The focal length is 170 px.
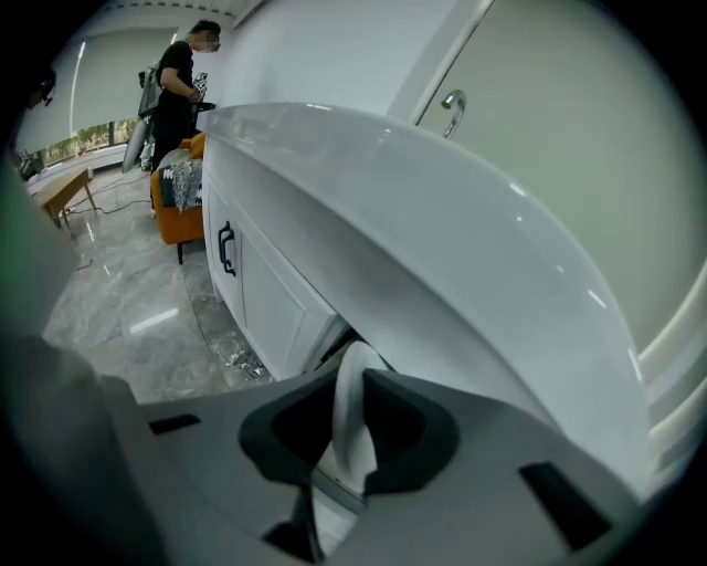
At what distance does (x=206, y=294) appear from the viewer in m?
0.74

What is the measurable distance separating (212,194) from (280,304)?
383 mm

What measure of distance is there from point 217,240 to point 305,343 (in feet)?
1.44

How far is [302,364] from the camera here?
289mm

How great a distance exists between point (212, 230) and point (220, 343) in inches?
20.54

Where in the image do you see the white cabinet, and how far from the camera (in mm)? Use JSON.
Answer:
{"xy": [266, 303], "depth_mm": 285}

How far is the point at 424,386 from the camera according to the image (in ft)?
0.25

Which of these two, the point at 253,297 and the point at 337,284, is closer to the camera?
the point at 337,284

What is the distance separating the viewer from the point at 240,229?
0.26 m

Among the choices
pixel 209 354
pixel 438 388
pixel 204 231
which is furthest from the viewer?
pixel 209 354

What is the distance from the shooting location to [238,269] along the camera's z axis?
0.33 m

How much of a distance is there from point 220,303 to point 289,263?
0.86 m

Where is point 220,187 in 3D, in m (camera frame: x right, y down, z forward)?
(-0.295, -0.222, 0.274)

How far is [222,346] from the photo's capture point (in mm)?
629

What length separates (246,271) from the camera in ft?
0.98

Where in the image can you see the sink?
(443, 244)

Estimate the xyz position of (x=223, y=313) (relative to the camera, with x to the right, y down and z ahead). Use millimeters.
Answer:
(-675, 130, 726)

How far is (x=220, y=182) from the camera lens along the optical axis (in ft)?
0.88

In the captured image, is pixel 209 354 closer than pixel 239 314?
No
